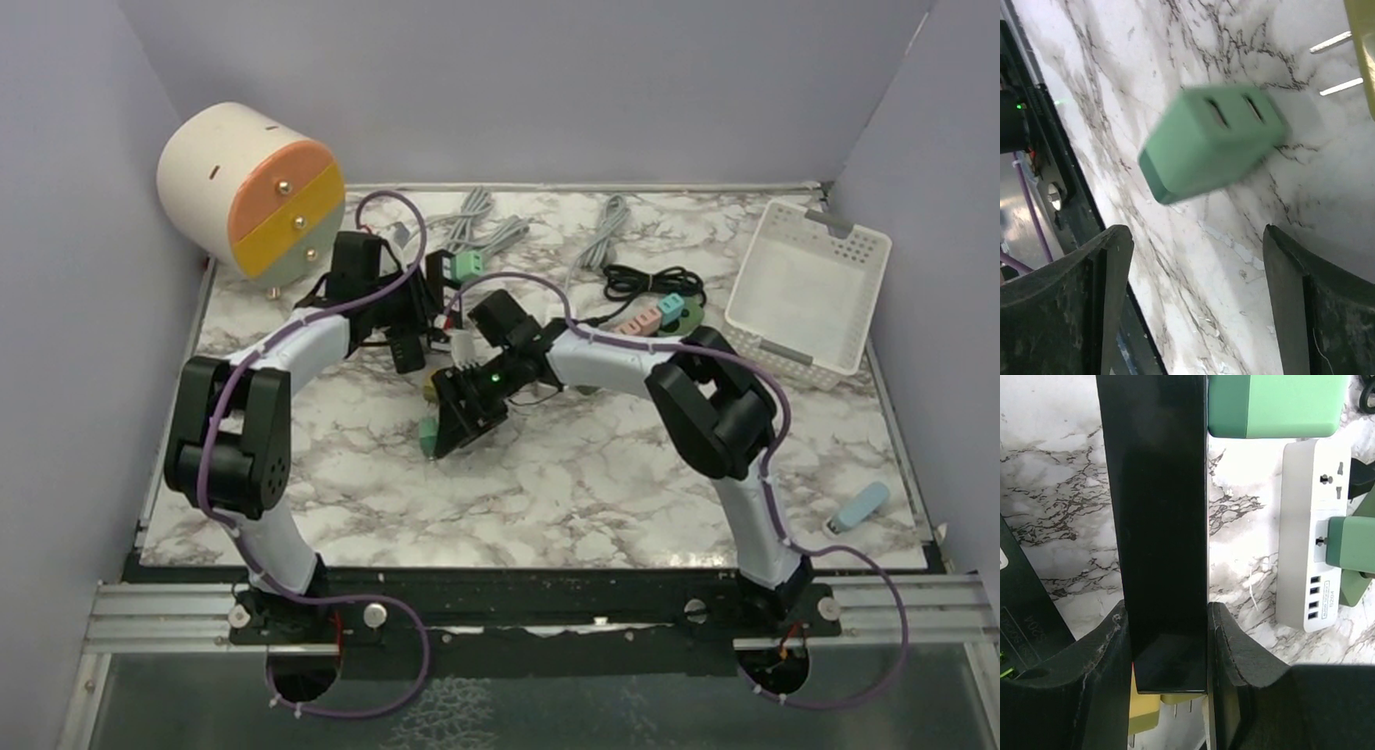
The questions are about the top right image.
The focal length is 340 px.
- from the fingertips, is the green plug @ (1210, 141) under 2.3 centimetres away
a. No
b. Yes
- a
